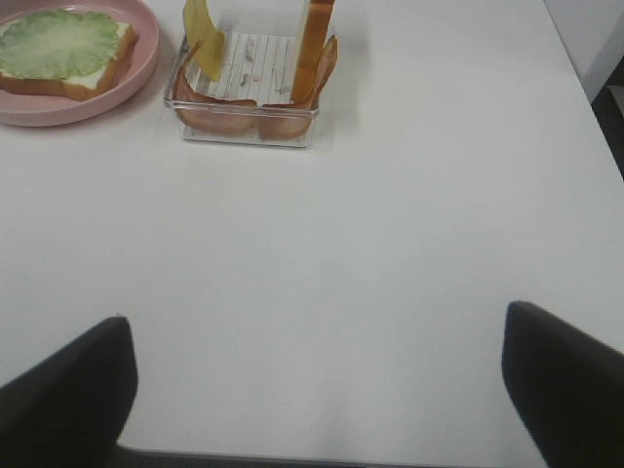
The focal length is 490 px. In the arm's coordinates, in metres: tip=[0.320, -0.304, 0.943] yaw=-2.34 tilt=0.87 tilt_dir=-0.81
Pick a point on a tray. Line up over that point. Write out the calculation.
Tray: pixel (244, 111)
Going straight down, the gripper lands at: (286, 431)
Offset right in the image ≈ -0.041 m
Offset up in the image ≈ 0.252 m
Image right, in the arm's axes = (cos(yaw), sin(yaw)) = (cos(-2.34), sin(-2.34)) = (-0.696, -0.718)
Image up, in the arm's axes = (-sin(yaw), cos(yaw)) = (0.718, -0.696)
Move = offset right · image right + offset up · image up = -0.041 · (-0.696, -0.718) + 0.252 · (0.718, -0.696) = (0.209, -0.146) m
Goal = tip + move = (0.320, -0.304) + (0.209, -0.146) = (0.529, -0.450) m
Length of the move = √(0.209² + (-0.146)²) = 0.255 m
Lined up before the move (within 0.02 m)? 0.255 ≥ 0.02, so no
